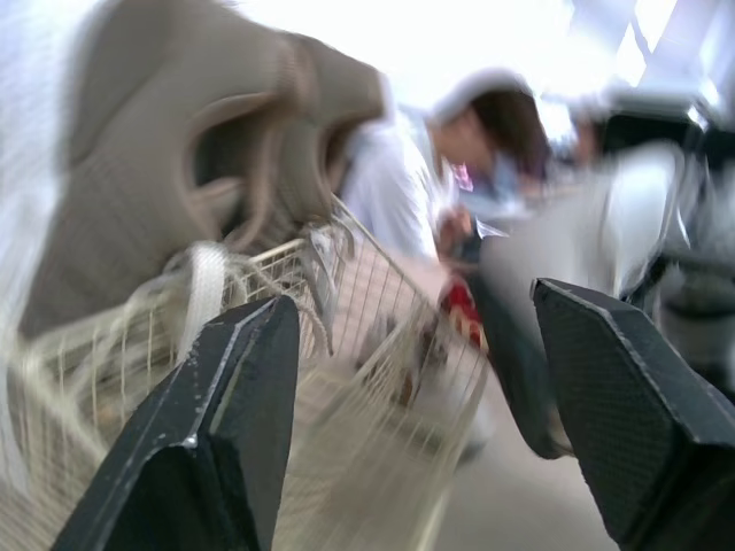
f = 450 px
1. Less than 0.5 m from the camera: is that where pixel (396, 511) is? Write 1 for yes and 0 for no.
1
2. how far past pixel (604, 383) is pixel (51, 196), depth-wise
0.099 m
3. What depth does the camera see pixel (201, 199) at?
0.186 m
4. Please tell me the depth of pixel (109, 110) as seen from the camera.
0.168 m
5. is pixel (423, 428) closer than 0.2 m to the camera
Write 1 for yes and 0 for no.
0
